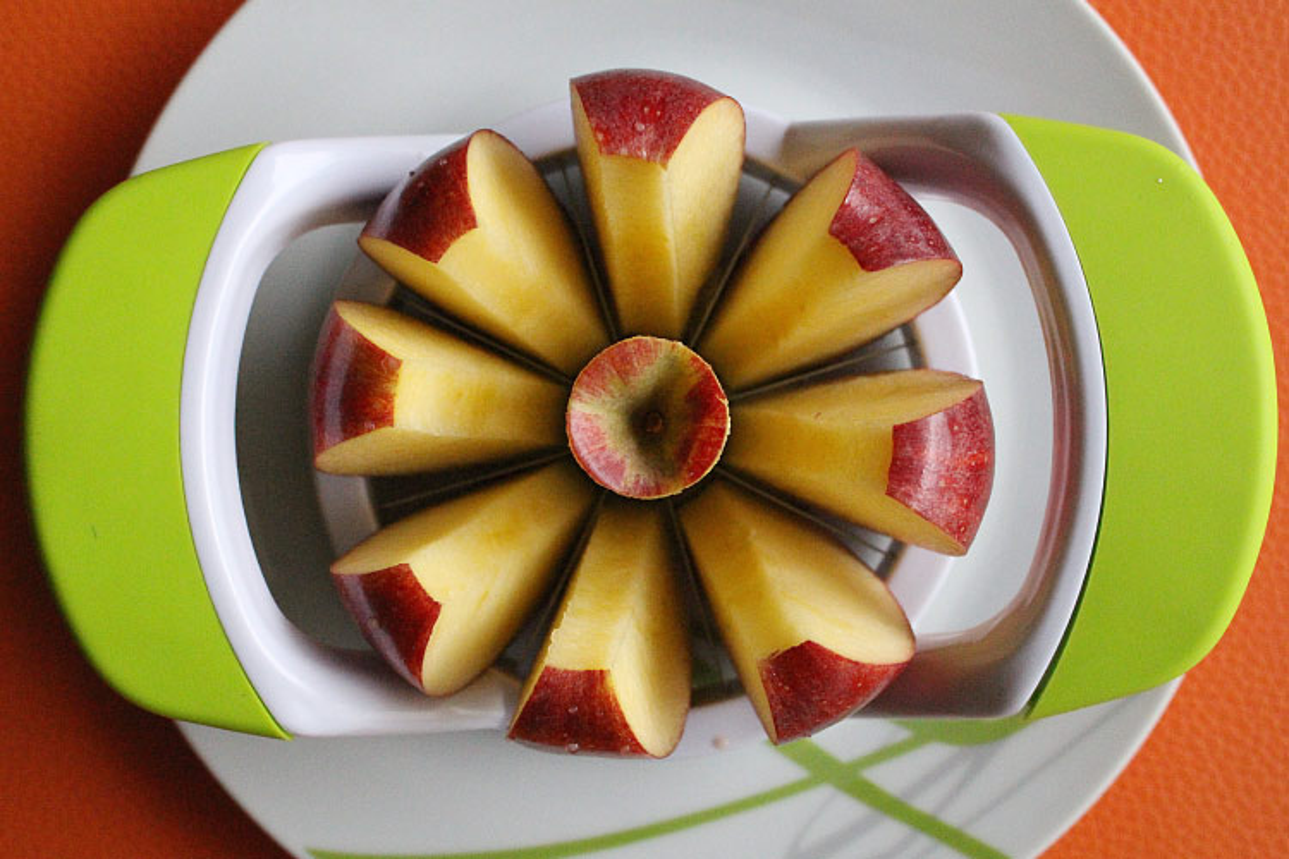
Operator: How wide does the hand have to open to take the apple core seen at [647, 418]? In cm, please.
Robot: 2.3 cm
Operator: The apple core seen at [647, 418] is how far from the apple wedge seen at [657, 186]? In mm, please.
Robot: 36 mm
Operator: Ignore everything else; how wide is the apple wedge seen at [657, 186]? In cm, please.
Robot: 2.1 cm
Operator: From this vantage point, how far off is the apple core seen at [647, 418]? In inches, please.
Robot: 9.6 in
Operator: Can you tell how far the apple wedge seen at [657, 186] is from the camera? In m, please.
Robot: 0.226 m
